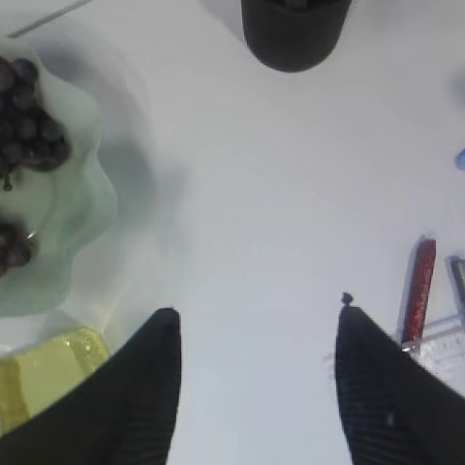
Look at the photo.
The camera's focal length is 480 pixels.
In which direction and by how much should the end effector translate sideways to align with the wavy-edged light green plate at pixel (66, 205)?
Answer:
154 millimeters to the left.
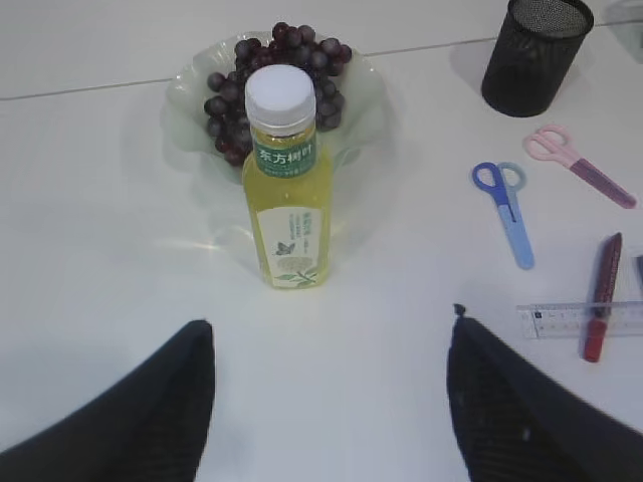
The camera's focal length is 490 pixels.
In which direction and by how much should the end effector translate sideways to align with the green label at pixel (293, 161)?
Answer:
22 millimeters to the left.
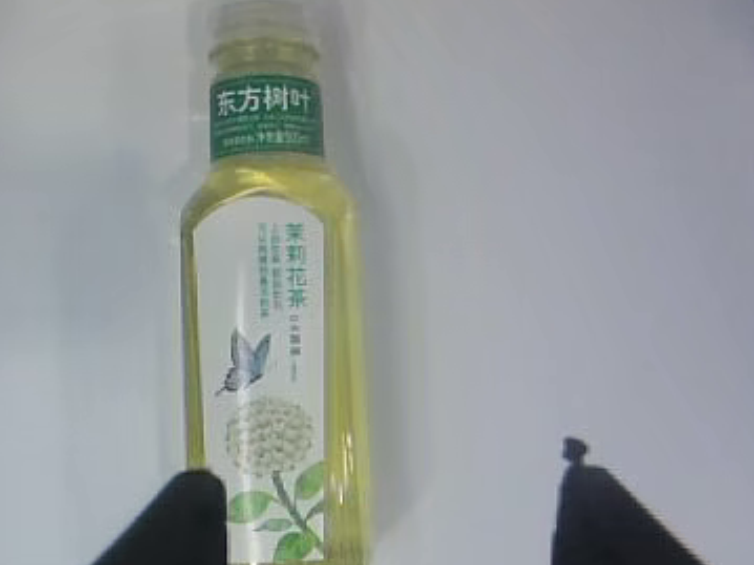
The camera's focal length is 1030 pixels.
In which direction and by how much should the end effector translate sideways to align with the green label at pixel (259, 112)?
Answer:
43 millimeters to the left.
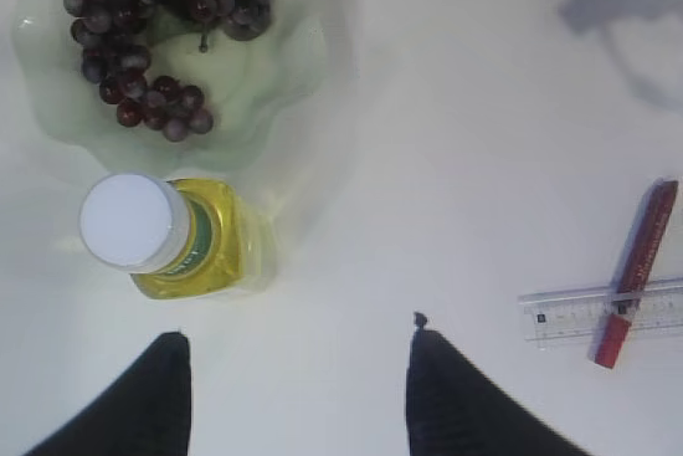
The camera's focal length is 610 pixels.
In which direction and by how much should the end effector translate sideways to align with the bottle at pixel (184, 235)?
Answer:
46 millimeters to the left.
